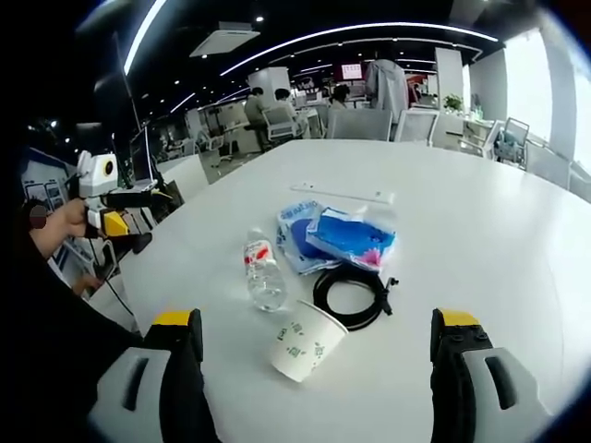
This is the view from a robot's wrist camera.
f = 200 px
- Give me the depth of pixel [296, 217].
A. 72.0 cm B. 28.4 cm C. 45.2 cm D. 114.8 cm
- C. 45.2 cm
- Am I right that pixel [170, 119] is closer to the camera than pixel [374, 123], or not?
A. No B. Yes
- A. No
- Please compute the straight-line distance between pixel [335, 67] and pixel [301, 164].
A. 168.6 cm B. 320.6 cm C. 609.5 cm D. 88.7 cm
- B. 320.6 cm
- Depth to pixel [327, 343], please.
A. 18.5 cm B. 37.6 cm
- A. 18.5 cm
- Which sits in front relative to the camera, pixel [335, 67] or pixel [301, 164]?
A. pixel [335, 67] B. pixel [301, 164]
- B. pixel [301, 164]
- Estimate depth: pixel [319, 185].
A. 60.0 cm B. 101.5 cm C. 290.7 cm D. 171.8 cm
- A. 60.0 cm
